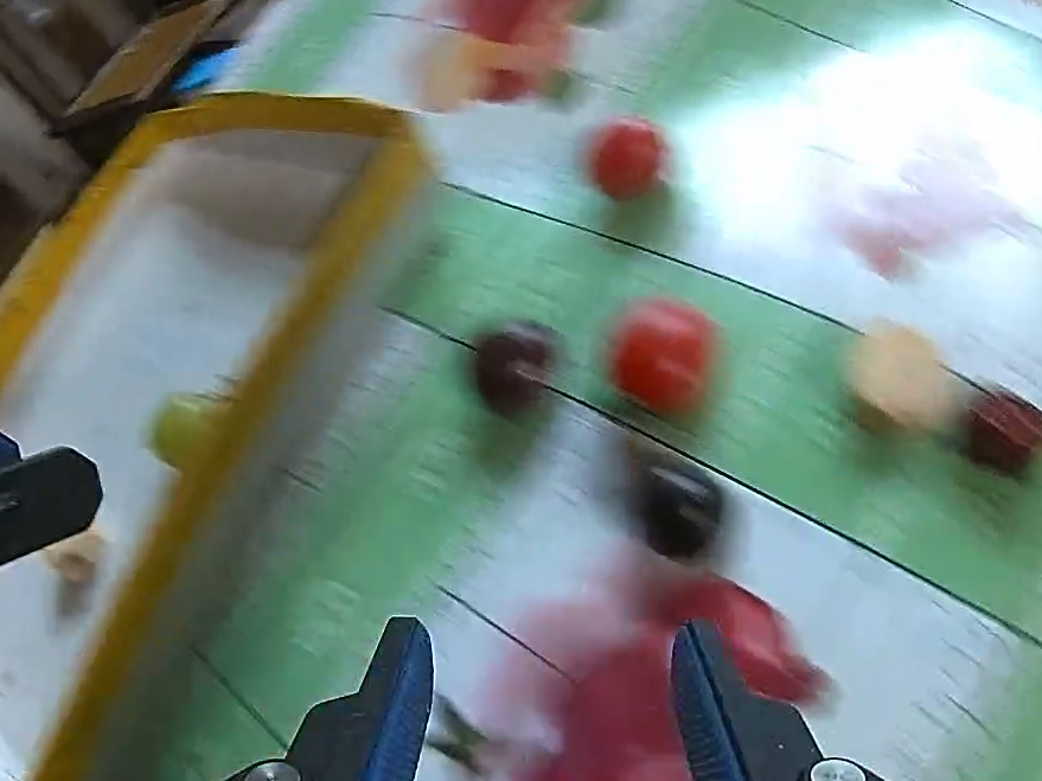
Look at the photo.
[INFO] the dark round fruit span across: 25 mm
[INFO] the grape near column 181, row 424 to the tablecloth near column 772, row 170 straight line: 223 mm
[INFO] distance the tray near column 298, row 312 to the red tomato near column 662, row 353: 106 mm
